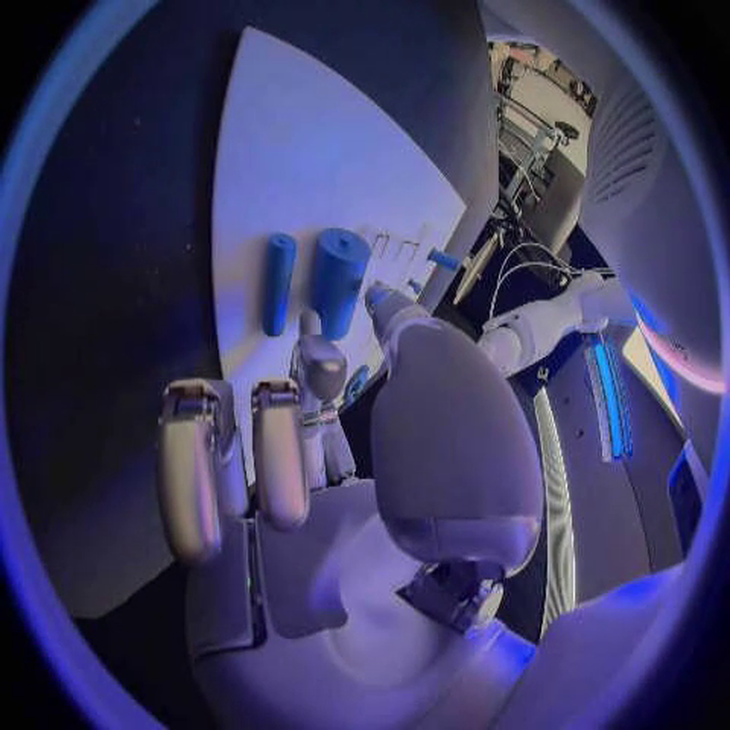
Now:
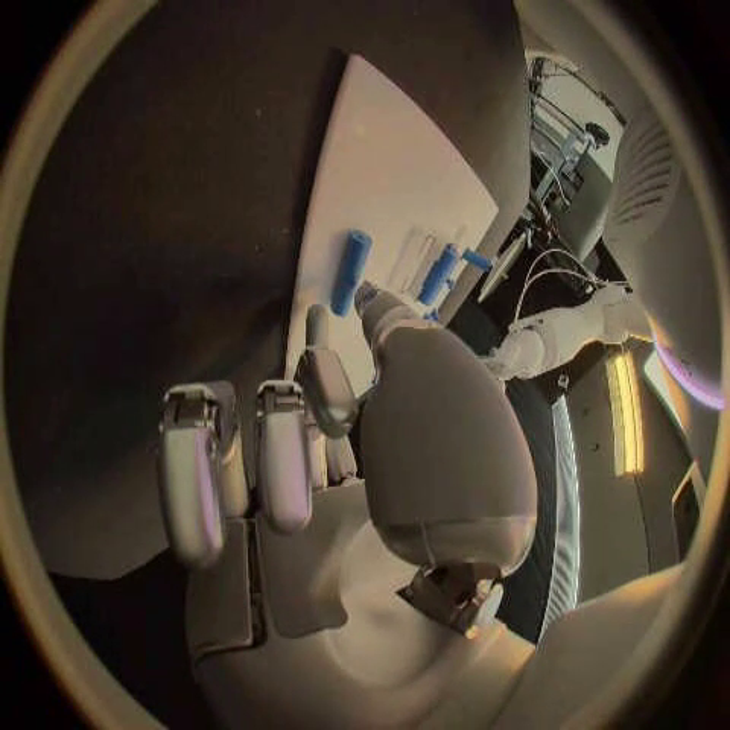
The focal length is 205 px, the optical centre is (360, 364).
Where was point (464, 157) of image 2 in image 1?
[418, 143]
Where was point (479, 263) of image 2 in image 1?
[449, 264]
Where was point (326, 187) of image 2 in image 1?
[231, 188]
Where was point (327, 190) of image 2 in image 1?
[234, 191]
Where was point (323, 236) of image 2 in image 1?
[238, 246]
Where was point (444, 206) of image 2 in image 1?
[399, 200]
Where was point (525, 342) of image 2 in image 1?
[501, 341]
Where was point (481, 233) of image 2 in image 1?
[448, 232]
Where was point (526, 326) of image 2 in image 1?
[502, 323]
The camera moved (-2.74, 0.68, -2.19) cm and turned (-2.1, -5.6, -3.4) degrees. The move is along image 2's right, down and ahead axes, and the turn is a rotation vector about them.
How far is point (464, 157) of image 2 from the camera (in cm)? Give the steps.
Same point in image 1: (418, 143)
Lens distortion: too large to triangulate
Depth: about 13.4 cm
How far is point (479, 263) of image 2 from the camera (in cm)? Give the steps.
Same point in image 1: (449, 264)
Lens distortion: too large to triangulate
Depth: about 26.2 cm
